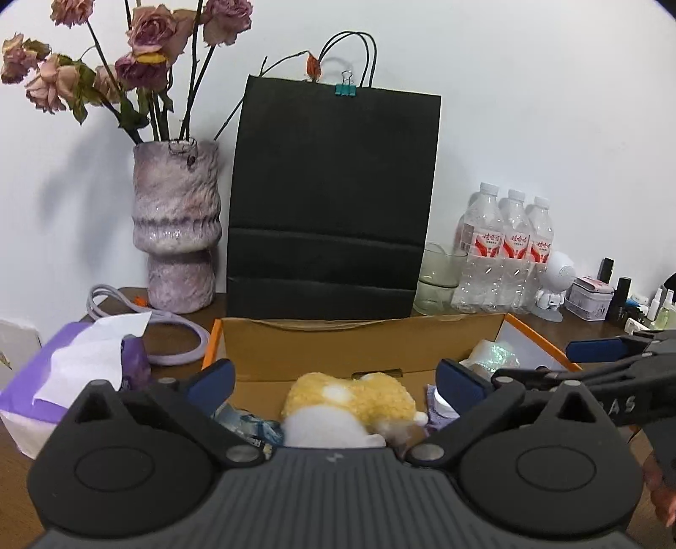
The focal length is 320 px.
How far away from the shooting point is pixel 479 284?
0.51m

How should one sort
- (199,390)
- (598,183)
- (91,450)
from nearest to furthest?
(91,450) → (199,390) → (598,183)

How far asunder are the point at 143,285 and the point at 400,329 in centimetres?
45.9

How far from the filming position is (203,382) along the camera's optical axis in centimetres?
10.8

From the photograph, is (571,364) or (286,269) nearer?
(571,364)

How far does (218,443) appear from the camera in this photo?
0.202 ft

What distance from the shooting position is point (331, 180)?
37.5 cm

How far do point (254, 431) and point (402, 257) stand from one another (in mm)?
285

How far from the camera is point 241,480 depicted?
49 mm

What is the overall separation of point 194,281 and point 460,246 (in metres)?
0.43

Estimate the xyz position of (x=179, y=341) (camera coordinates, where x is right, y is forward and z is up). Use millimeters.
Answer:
(-192, 349, -70)

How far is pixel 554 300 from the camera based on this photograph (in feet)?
1.74

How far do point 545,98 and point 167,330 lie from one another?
758 millimetres

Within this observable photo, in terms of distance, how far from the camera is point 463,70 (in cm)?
41.6

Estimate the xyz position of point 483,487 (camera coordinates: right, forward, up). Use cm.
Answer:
(2.7, 4.5, -3.8)

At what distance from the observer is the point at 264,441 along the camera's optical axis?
203mm

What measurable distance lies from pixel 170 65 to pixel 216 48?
19.1 cm

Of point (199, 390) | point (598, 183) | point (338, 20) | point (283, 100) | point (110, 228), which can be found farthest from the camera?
point (598, 183)

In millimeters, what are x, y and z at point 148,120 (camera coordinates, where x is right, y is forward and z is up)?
(-243, 315, 211)

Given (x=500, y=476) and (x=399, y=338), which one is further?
(x=399, y=338)

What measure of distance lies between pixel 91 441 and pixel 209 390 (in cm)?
6.3

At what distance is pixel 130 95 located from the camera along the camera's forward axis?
30.7 centimetres

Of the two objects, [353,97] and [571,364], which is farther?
[353,97]
